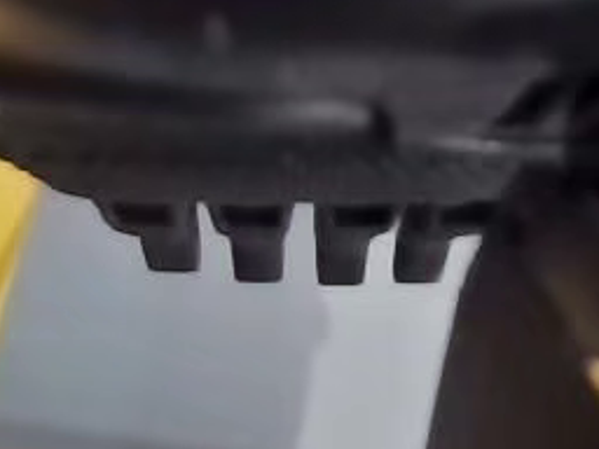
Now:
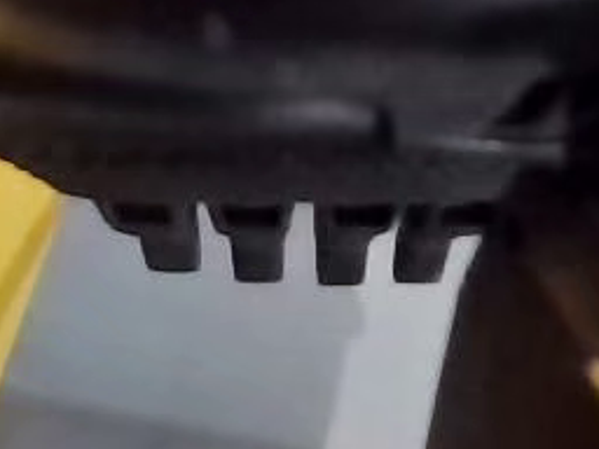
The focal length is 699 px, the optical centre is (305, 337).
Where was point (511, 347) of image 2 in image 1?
on the gripper
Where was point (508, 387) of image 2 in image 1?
on the gripper
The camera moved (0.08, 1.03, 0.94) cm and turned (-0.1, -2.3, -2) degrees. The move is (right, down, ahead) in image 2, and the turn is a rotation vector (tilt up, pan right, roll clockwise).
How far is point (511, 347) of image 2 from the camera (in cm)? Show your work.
Match in image 1: it moves with the camera, so can't triangulate
Depth ≈ 5.7 cm
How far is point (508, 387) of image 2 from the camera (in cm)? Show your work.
Match in image 1: it moves with the camera, so can't triangulate
Depth ≈ 5.7 cm
